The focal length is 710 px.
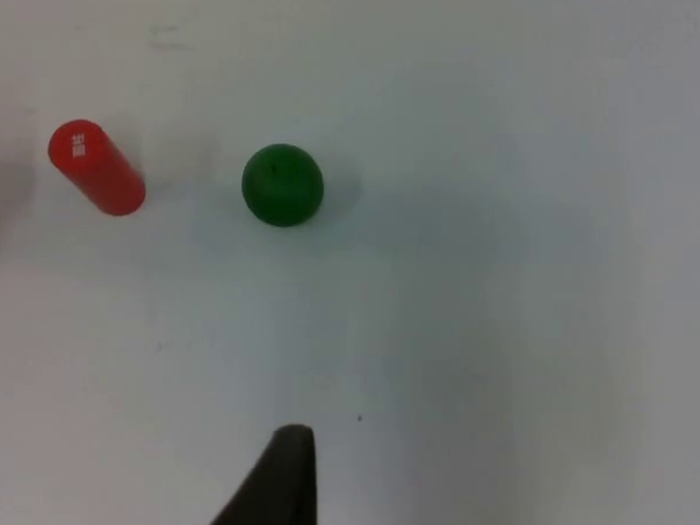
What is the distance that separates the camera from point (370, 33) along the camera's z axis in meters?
0.446

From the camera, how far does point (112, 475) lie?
354mm

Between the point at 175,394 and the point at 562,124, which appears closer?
the point at 175,394

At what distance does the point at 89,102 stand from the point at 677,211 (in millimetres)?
347

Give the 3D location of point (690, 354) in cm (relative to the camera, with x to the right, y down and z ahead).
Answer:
(17.7, 4.8, 37.1)

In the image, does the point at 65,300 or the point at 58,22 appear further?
the point at 58,22

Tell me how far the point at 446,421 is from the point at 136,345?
168 millimetres

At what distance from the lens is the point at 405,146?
417 mm

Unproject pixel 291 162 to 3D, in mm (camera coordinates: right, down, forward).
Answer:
(-30, -52, 369)

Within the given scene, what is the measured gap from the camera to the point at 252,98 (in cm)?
43.0

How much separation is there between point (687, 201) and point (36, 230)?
366 millimetres

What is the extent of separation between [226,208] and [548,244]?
182 mm

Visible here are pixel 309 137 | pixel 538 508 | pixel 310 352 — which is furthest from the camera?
pixel 309 137

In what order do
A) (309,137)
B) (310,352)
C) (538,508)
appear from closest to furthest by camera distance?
1. (538,508)
2. (310,352)
3. (309,137)

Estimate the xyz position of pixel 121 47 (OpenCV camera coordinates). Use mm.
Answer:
(-141, -133, 445)

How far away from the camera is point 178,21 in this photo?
0.451 m

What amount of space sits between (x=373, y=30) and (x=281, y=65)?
0.062m

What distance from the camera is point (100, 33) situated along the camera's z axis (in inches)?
17.65

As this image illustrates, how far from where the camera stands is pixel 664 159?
0.412 metres

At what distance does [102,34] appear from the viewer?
0.448 meters

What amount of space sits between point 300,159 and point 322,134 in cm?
5.4

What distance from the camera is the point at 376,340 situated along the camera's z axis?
37.6 centimetres

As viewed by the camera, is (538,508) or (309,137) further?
(309,137)
